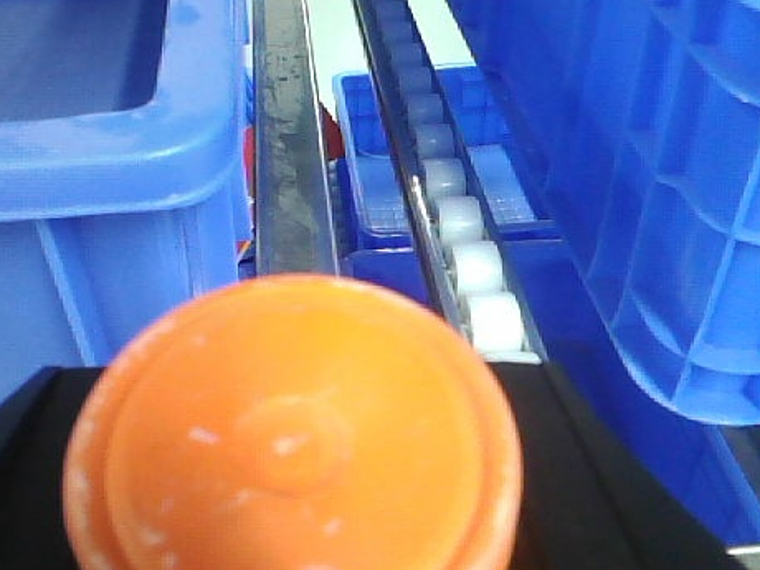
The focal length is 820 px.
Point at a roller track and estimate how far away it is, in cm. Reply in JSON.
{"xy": [438, 190], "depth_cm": 43.7}
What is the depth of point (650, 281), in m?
0.31
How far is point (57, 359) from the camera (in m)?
0.21
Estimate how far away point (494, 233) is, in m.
0.41
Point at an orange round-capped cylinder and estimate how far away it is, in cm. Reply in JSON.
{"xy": [293, 460], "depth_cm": 7.7}
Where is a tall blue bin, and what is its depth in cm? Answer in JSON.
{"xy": [669, 156], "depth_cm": 28.2}
